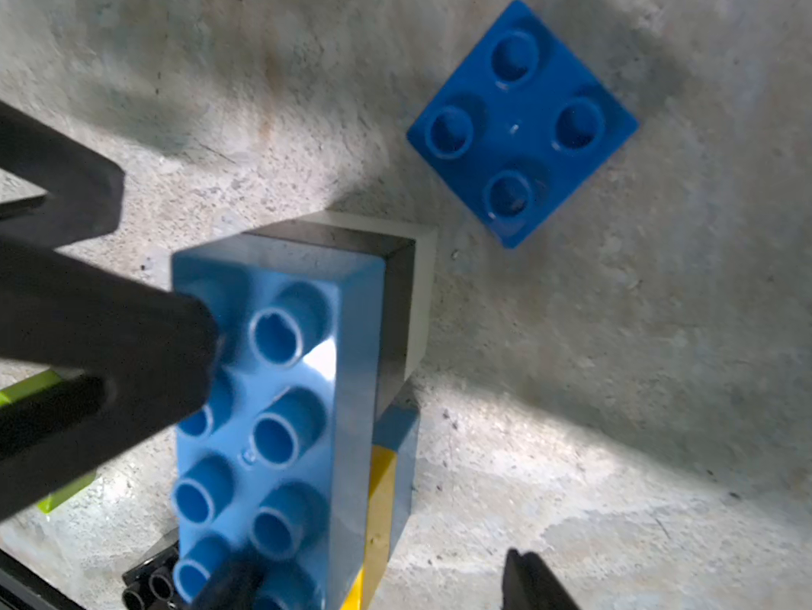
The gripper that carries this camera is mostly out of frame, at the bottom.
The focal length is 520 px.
(1) Work out how far the yellow brick at (384, 484) is from the camera's viewpoint. (Unit: centimetres) Tell me briefly.
Solution: It's about 11.6 centimetres away.
